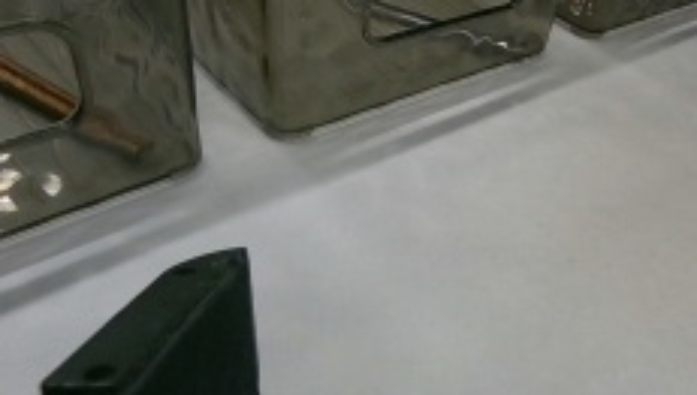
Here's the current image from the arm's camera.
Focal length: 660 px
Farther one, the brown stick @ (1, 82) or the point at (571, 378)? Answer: My answer is the brown stick @ (1, 82).
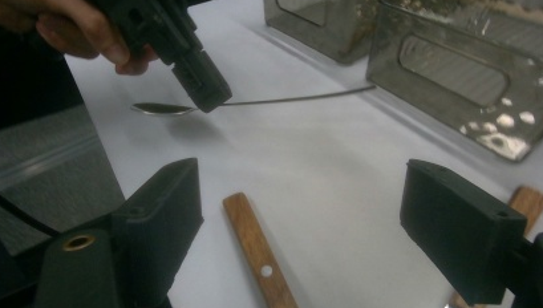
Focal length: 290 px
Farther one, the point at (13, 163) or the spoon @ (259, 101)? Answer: My answer is the point at (13, 163).
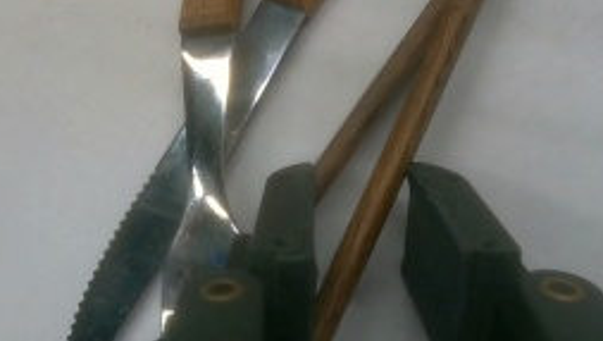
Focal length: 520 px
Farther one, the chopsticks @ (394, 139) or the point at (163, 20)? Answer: My answer is the point at (163, 20).
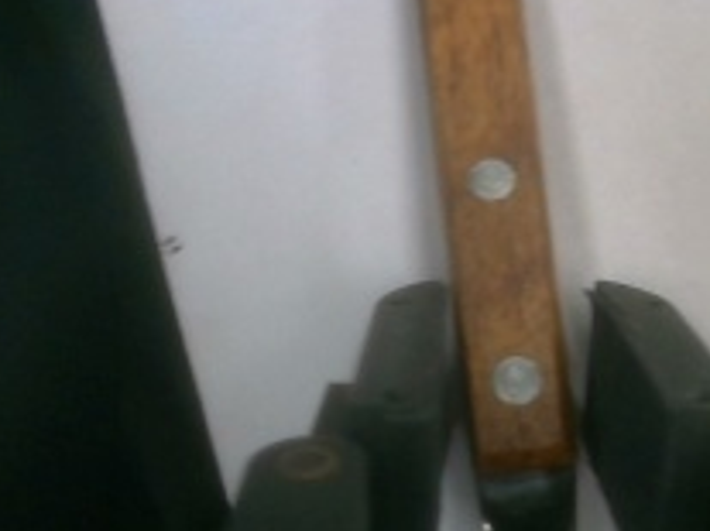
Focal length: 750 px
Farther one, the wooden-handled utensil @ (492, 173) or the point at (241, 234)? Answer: My answer is the point at (241, 234).
